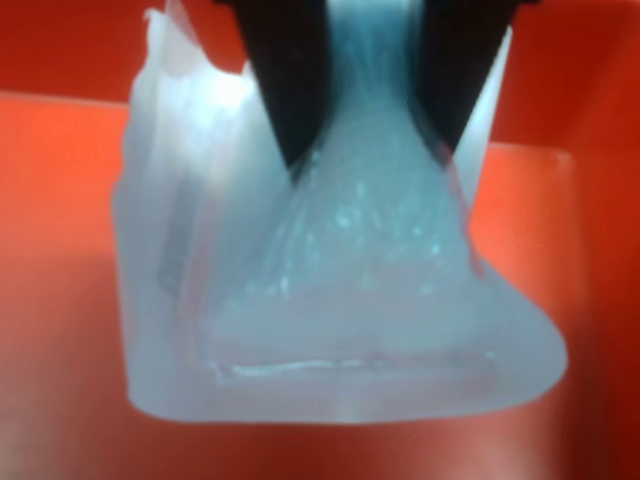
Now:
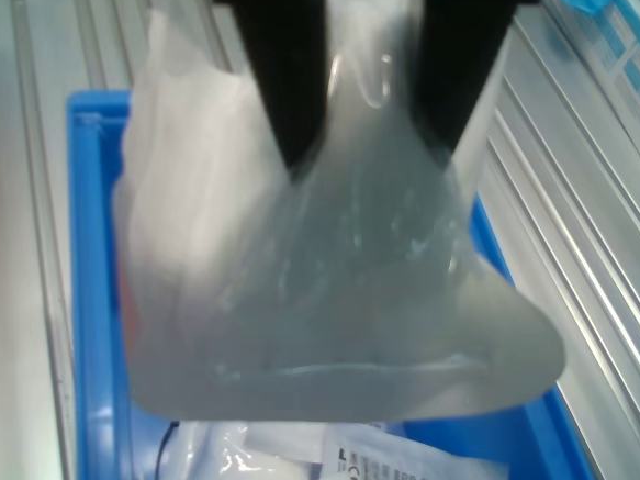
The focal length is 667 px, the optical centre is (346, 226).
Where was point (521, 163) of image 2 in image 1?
out of view
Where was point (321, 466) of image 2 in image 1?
out of view
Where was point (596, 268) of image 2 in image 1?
out of view
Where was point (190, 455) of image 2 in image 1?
out of view
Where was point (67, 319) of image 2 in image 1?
out of view
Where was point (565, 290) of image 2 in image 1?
out of view
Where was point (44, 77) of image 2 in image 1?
out of view
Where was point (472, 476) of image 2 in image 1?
out of view
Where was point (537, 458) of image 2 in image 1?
out of view
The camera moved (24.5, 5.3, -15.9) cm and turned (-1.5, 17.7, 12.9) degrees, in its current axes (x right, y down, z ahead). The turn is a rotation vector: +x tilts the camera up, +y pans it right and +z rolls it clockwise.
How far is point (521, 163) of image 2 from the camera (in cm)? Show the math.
In image 1: out of view, so can't triangulate
Depth ~ 46.1 cm
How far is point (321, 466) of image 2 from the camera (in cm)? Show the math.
In image 1: out of view, so can't triangulate
Depth ~ 28.4 cm
